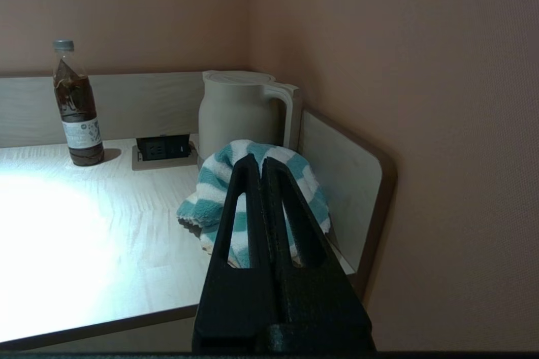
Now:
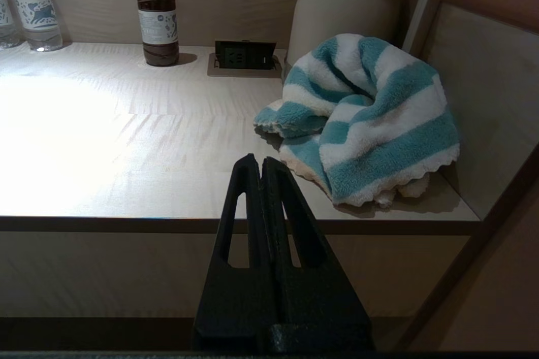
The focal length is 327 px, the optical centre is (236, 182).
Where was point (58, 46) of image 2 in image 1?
out of view
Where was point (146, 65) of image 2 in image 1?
[73, 166]
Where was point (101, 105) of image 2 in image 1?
[34, 216]
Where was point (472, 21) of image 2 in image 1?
[322, 127]
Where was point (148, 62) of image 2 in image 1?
[75, 163]
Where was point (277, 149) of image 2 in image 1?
[198, 237]
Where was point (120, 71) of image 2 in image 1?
[49, 176]
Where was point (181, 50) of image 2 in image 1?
[105, 146]
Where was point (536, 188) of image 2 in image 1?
[381, 244]
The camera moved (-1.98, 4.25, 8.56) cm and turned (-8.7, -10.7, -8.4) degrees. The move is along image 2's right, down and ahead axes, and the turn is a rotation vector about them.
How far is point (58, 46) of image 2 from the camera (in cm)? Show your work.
Match in image 1: out of view, so can't triangulate
Depth by eye ~ 64.4 cm
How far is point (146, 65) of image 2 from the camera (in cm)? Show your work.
Match in image 1: (73, 166)
Lens distortion: small
Without the rotation = (73, 166) rotated by (8.7, 10.7, 8.4) degrees = (148, 100)
Disparity in y = 100 - 65 = 35 px
Pixels from centre = 100 - 182 = -82 px
Depth = (focal length * move down - pixels from centre * move ahead) / disparity = (327 * 4.25 - (-82) * 8.56) / 35 = (1389.75 - (-701.92)) / 35 = 2091.67 / 35 = 59.8 cm
